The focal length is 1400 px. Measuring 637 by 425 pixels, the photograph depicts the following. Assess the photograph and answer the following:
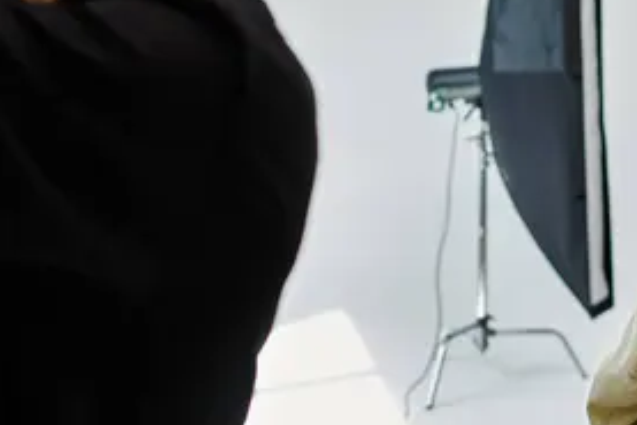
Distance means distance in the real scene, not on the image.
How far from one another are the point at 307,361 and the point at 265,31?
4389mm

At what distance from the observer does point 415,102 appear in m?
5.41

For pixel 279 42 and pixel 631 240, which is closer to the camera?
pixel 279 42

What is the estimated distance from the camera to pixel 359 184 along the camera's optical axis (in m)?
5.46

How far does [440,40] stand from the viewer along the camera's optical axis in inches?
212

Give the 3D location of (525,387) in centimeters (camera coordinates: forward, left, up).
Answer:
(457, -68, -57)

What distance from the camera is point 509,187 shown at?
3.94 metres

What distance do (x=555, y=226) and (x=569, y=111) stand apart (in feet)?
1.28

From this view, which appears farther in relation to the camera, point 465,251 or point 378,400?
point 465,251

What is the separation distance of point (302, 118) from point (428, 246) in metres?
4.87

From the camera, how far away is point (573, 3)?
2844mm

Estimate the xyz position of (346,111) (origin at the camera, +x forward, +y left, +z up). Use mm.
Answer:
(5434, -108, 391)

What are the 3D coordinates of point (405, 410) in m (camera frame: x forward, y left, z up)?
(4.39, -0.27, -0.62)

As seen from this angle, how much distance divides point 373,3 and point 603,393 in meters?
3.58

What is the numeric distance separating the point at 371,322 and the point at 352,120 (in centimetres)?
79

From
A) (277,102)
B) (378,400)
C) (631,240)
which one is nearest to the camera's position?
(277,102)

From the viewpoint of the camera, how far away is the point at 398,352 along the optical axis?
501 centimetres

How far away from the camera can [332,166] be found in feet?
17.9

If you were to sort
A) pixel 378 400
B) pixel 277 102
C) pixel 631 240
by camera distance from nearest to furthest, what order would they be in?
1. pixel 277 102
2. pixel 378 400
3. pixel 631 240

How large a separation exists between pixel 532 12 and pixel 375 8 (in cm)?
210

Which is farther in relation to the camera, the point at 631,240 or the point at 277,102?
the point at 631,240

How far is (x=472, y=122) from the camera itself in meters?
5.38

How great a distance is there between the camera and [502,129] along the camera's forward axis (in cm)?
392
